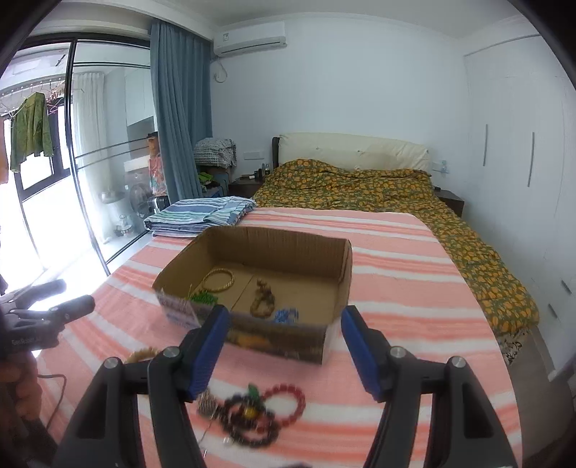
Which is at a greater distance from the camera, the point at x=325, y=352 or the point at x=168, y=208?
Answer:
point at x=168, y=208
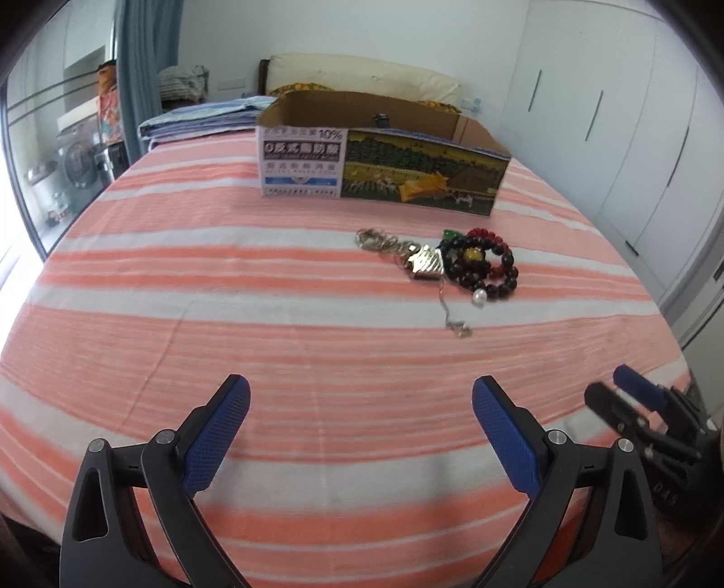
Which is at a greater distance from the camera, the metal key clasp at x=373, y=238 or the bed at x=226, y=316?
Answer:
metal key clasp
